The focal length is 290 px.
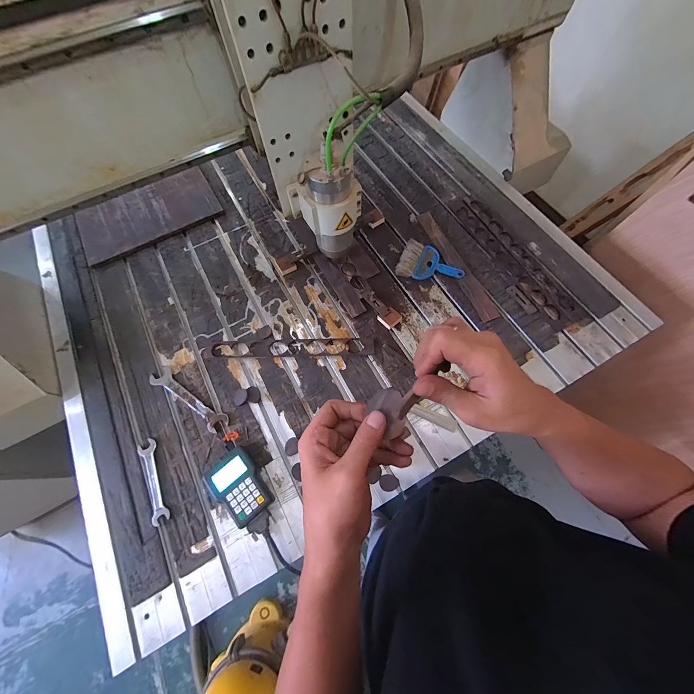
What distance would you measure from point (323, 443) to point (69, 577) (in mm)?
1798

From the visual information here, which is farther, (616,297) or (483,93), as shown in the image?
(483,93)

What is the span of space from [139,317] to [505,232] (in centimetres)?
112.9

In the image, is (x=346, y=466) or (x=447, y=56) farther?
(x=447, y=56)

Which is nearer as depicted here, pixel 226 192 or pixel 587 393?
pixel 226 192

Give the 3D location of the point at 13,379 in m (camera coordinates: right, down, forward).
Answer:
(-0.805, 0.078, 0.704)

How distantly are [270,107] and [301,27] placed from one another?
119 millimetres

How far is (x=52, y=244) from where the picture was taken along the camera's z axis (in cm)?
96.5

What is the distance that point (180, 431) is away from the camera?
2.382 feet

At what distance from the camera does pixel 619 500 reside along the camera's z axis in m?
0.306

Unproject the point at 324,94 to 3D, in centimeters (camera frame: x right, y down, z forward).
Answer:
(-4.2, -47.7, 55.1)

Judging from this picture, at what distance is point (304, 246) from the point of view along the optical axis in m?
0.925

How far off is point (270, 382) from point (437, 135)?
3.589 feet

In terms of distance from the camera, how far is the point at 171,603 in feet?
1.972

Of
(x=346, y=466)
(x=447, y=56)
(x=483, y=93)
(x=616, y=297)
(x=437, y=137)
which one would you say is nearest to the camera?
(x=346, y=466)

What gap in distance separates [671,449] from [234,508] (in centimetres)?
147.4

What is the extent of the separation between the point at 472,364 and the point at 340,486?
0.138 meters

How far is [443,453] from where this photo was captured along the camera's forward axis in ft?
2.266

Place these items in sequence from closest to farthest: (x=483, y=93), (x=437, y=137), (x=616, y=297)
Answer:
(x=616, y=297), (x=483, y=93), (x=437, y=137)

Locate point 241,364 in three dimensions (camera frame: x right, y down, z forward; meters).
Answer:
(-0.286, 0.047, 0.790)

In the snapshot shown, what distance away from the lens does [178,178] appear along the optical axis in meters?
1.051

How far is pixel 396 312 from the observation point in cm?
81.7

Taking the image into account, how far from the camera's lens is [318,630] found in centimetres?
24.4
